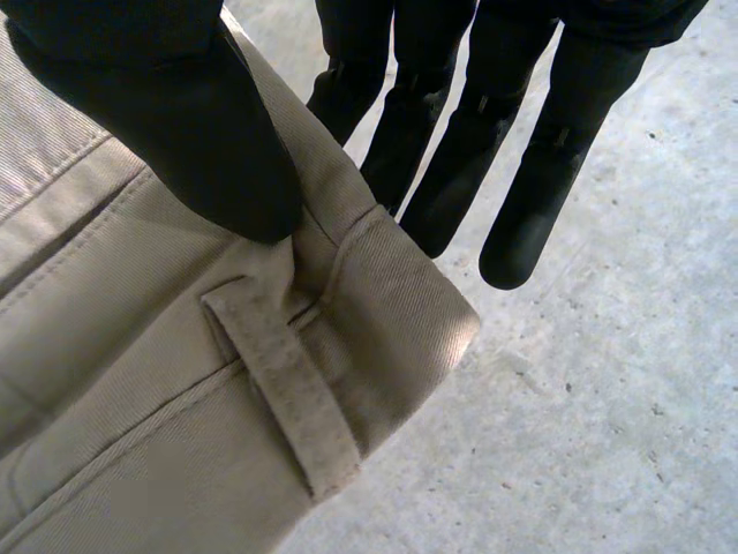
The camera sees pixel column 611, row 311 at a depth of 60.7 centimeters.
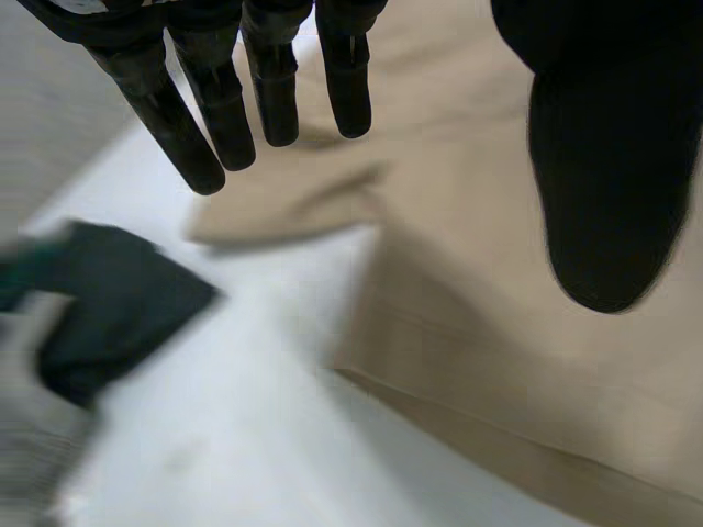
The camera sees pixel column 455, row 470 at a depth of 22.7 centimeters.
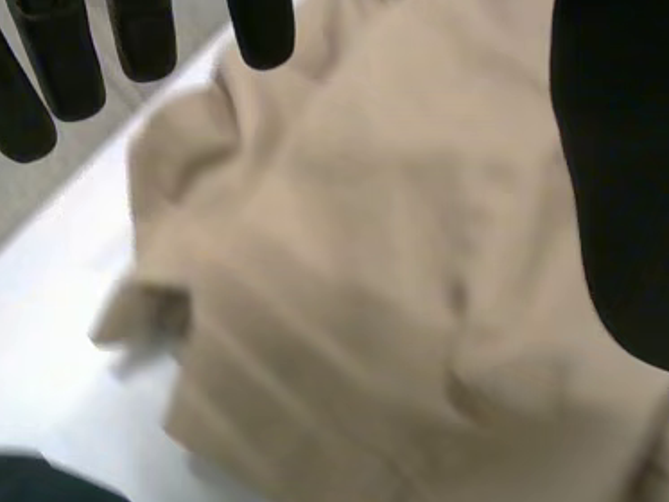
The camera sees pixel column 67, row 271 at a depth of 48.8 centimeters.
